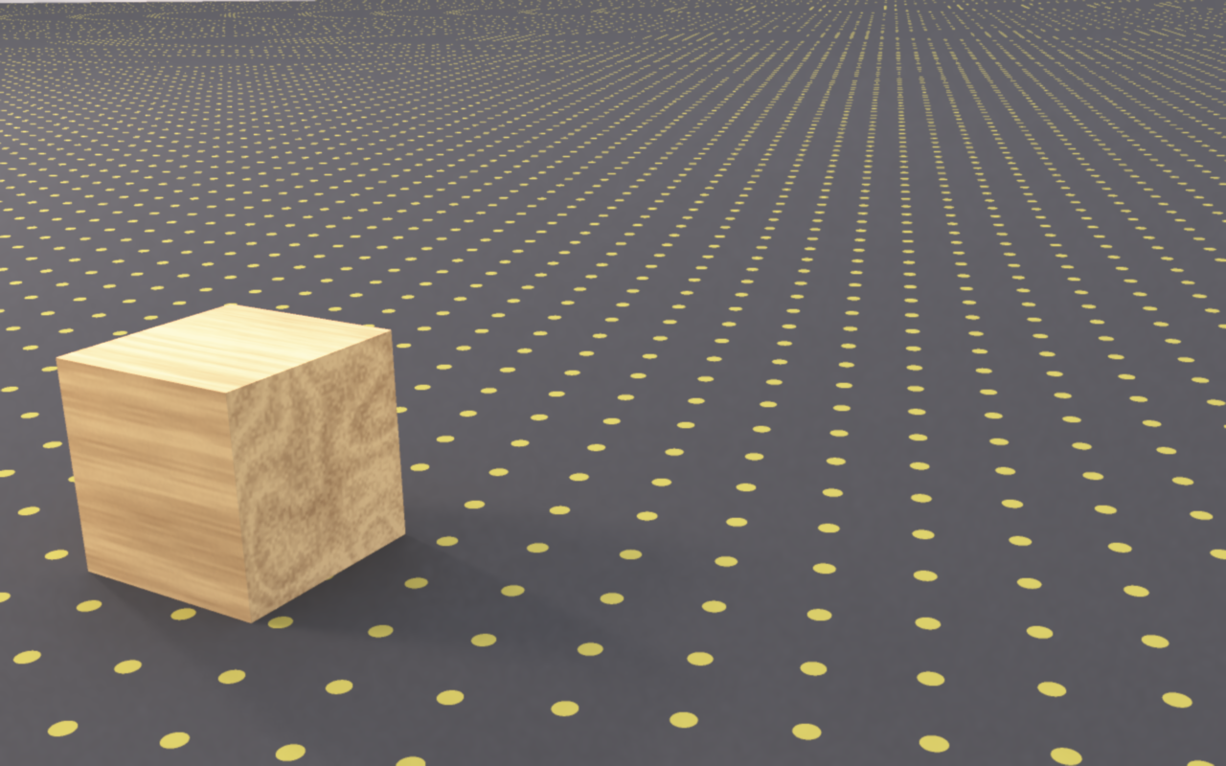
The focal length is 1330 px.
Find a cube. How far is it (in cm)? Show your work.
Pixel: (235, 455)
Endpoints: (75, 488), (397, 439)
Size in the image = √((397 - 75)² + (488 - 439)²) = 326 px
Real size ≈ 5.7 cm
Distance = focal length × real size / size in the image = 1330 × 5.7 / 326 = 23.3 cm
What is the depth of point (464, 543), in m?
0.253
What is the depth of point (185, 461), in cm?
22.1
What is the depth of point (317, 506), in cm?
23.4
